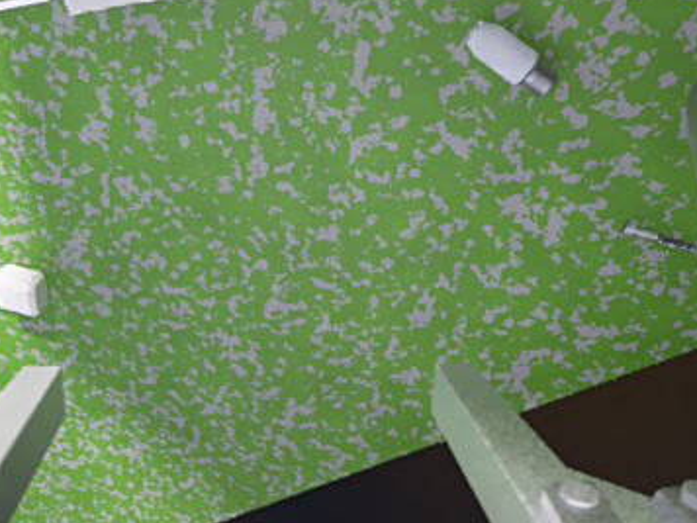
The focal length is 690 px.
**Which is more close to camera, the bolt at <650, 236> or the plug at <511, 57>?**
plug

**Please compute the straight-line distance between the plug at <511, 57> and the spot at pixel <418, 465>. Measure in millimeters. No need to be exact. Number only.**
487

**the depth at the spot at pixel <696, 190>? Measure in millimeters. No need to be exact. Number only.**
341

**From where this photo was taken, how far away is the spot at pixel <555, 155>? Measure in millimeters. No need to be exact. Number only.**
342

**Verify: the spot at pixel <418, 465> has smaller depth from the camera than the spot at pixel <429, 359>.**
No.

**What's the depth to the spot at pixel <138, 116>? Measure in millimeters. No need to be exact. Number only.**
363

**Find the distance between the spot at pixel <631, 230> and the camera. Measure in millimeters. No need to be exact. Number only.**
349

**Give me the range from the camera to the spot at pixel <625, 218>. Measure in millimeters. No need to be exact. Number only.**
354

